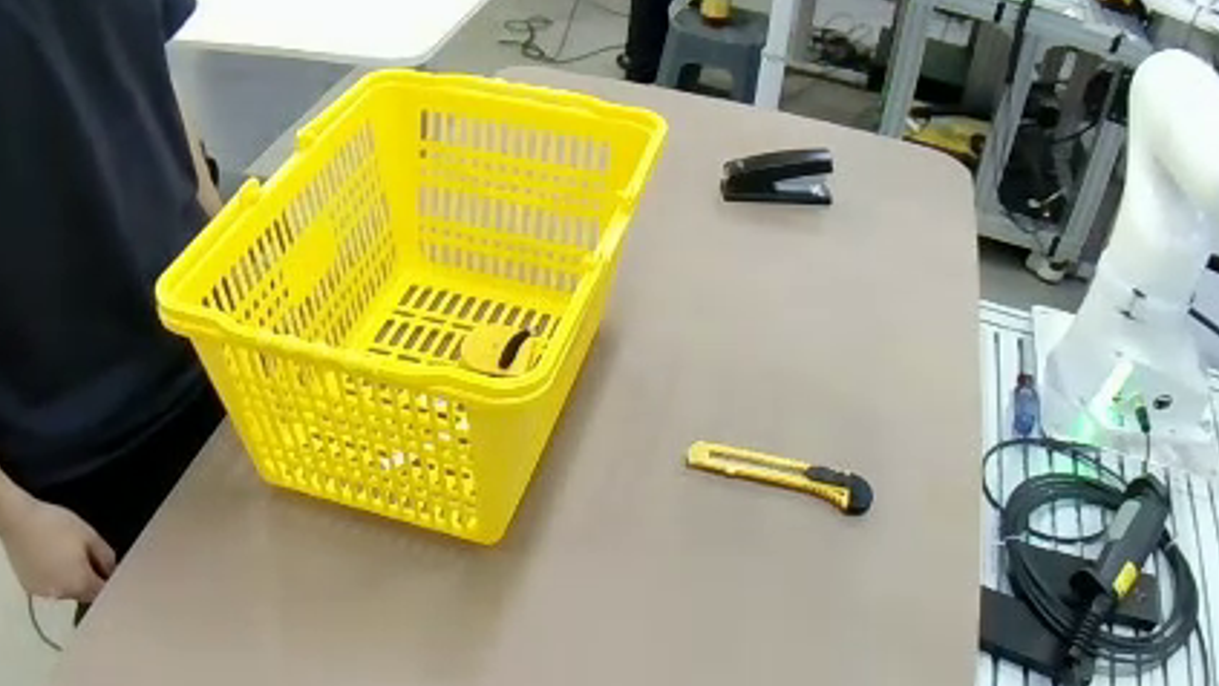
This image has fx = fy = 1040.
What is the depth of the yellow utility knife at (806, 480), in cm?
79.5
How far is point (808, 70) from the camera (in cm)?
316.0
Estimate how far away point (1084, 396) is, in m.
1.044
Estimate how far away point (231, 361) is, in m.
0.626
